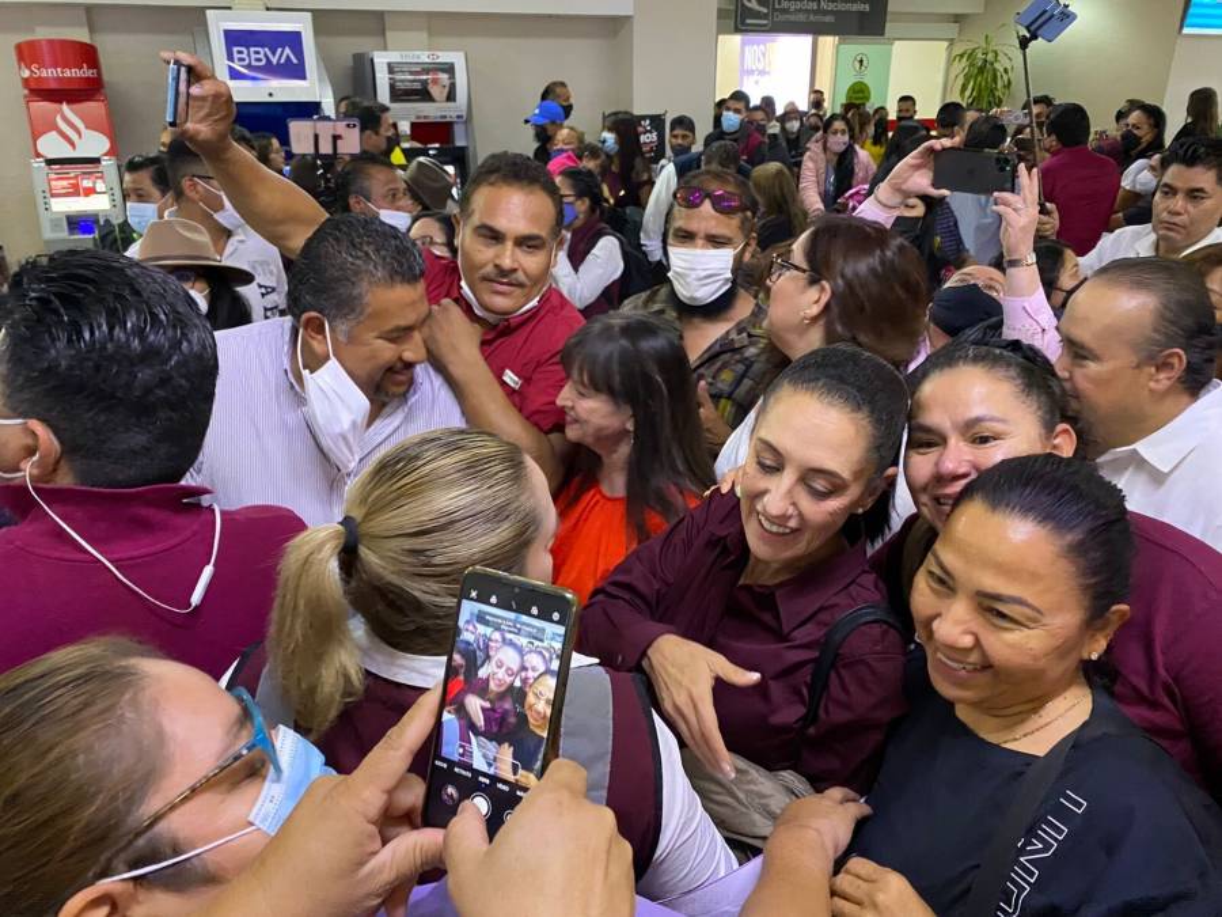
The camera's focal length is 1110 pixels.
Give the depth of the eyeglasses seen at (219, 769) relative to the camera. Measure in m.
It's about 0.610 m away.
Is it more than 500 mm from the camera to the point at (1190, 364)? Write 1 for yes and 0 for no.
1
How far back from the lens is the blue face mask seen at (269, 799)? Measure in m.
Roughly 0.635 m.
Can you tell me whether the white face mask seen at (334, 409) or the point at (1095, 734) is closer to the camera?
The point at (1095, 734).
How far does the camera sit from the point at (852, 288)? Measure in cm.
Around 127.5 cm.
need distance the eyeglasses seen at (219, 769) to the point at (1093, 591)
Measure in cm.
It comes to 56.3 cm.
